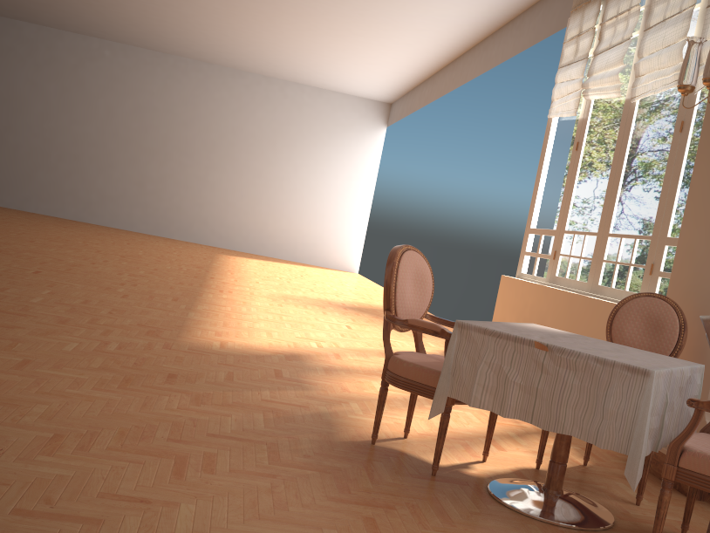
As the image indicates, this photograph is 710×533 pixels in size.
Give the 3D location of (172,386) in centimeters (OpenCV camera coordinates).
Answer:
(-92, 61, 390)

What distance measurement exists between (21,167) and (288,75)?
612 centimetres

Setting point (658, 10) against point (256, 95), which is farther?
point (256, 95)

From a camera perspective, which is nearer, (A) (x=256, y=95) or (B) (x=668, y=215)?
(B) (x=668, y=215)

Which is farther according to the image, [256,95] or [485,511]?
[256,95]

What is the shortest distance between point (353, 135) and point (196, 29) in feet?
16.0

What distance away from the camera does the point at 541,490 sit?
3150mm

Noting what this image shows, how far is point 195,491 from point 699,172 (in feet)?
10.2

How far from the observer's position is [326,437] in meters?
3.53

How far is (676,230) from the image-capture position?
5.16 m

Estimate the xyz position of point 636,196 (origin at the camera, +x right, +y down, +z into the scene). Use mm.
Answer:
(2097, -520, 5769)

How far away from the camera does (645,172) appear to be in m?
5.71

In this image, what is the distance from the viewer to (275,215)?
1763 cm

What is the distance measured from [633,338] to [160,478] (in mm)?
2437

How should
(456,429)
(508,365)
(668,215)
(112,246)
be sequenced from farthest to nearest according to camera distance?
(112,246)
(668,215)
(456,429)
(508,365)

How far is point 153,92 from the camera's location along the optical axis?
17.0m

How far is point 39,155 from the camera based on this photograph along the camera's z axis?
1679 cm

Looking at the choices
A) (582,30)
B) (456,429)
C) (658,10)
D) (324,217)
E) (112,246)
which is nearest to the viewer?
(456,429)

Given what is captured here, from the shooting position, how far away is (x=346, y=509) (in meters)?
2.66

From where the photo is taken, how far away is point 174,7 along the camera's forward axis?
1272 cm

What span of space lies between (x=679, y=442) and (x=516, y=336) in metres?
0.66

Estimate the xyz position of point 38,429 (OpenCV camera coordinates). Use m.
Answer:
(-1.17, 0.60, 2.86)

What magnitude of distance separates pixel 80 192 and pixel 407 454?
1504 centimetres
